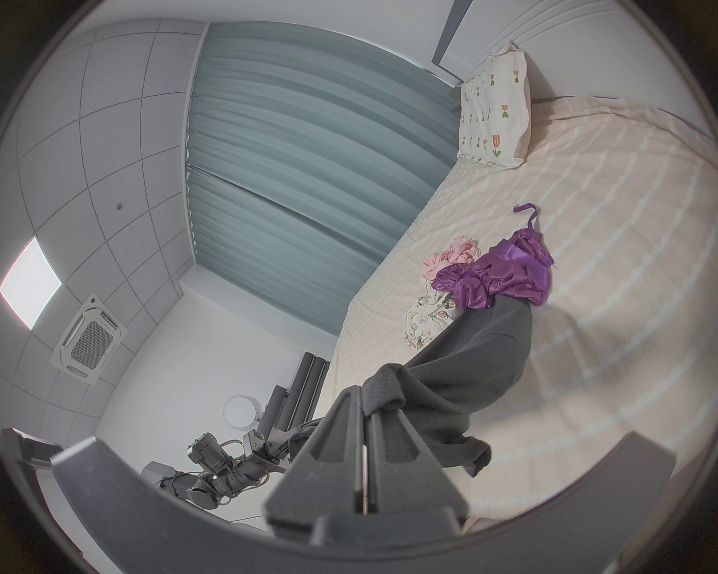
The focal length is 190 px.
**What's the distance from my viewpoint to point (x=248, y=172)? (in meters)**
1.582 meters

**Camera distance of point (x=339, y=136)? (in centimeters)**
127.5 centimeters

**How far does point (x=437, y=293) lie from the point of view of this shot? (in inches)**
19.7 inches

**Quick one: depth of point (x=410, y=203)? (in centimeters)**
154.4 centimeters

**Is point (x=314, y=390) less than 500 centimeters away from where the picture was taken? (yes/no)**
yes

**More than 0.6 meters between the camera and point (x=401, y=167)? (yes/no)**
yes

